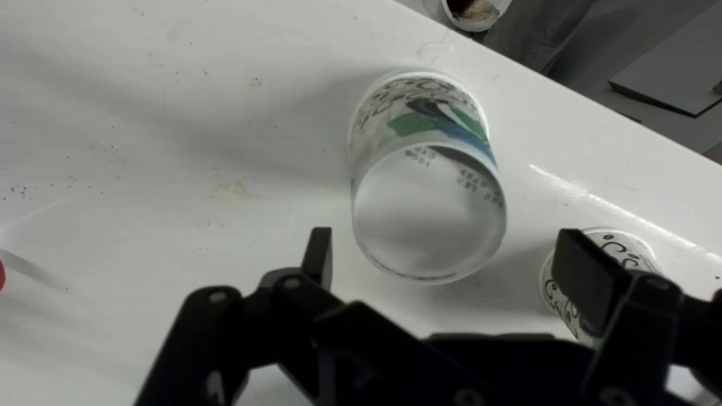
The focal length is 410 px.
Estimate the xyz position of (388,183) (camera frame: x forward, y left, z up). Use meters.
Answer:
(0.164, -0.010, 0.009)

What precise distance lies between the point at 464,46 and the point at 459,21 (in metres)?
0.490

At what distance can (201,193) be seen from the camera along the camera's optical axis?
0.328 metres

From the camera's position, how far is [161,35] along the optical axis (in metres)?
0.283

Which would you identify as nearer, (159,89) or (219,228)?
(159,89)

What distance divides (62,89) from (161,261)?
5.90 inches

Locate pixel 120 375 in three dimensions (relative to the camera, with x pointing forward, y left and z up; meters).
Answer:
(0.412, 0.243, -0.170)

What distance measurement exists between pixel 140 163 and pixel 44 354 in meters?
0.245

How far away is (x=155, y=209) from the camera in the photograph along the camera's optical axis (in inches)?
13.22

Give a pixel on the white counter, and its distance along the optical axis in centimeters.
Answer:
[169,146], 31.4 centimeters

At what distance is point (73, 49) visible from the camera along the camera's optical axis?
291 millimetres

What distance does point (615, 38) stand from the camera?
0.622m

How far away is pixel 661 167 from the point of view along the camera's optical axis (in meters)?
0.295

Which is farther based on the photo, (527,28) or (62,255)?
(527,28)

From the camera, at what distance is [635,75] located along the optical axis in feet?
1.549

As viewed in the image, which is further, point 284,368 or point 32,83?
point 32,83

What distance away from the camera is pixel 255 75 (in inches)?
11.40

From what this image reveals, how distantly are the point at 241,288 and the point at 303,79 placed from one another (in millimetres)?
187
